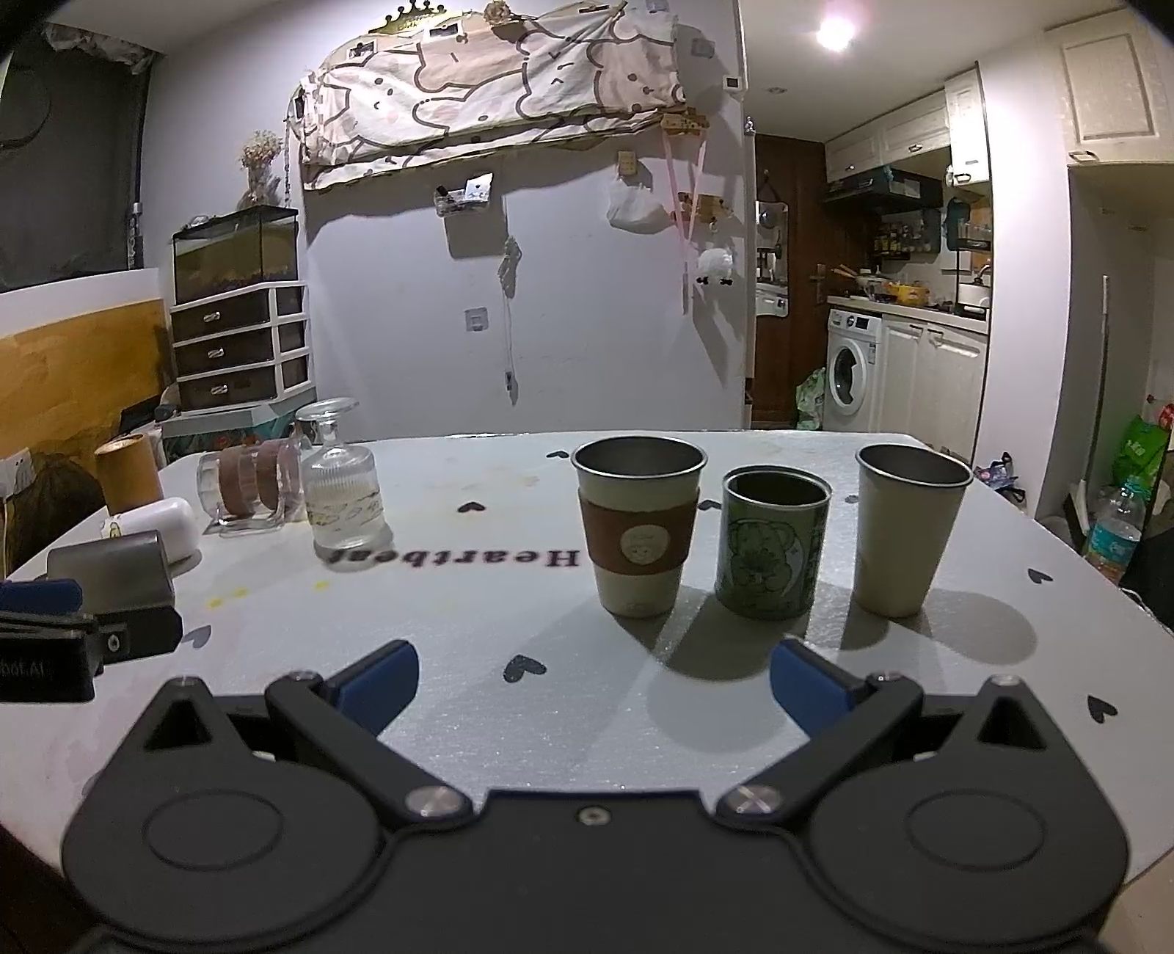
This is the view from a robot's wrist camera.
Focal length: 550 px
To reach the tan cylinder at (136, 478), which way would the green cup need to slide across the image, right or left? Answer in JSON.

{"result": "left"}

Is the green cup too wide to be grasped by fingers that can open only to 10 cm? Answer in JSON.

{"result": false}

